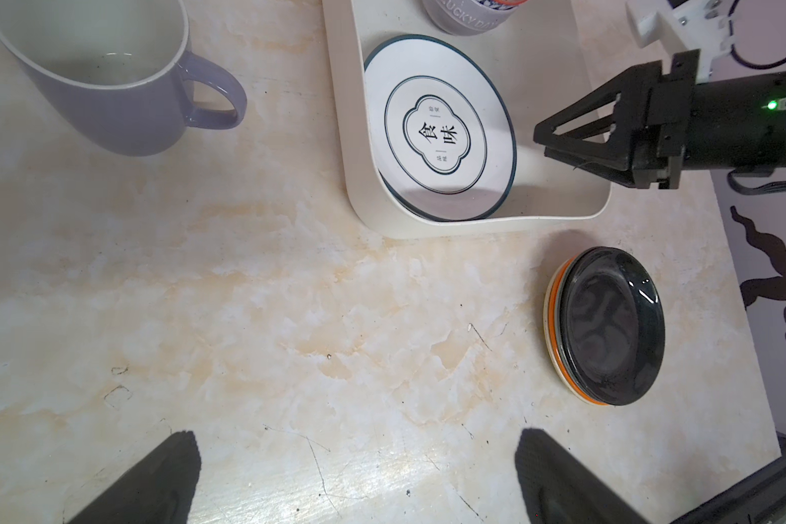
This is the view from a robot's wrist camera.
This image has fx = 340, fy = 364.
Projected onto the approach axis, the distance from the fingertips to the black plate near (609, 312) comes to 240 millimeters.
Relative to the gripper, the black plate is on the right.
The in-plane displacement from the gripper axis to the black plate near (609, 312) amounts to 282 millimeters to the right and 124 millimeters down.
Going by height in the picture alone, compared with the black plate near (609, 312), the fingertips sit lower.
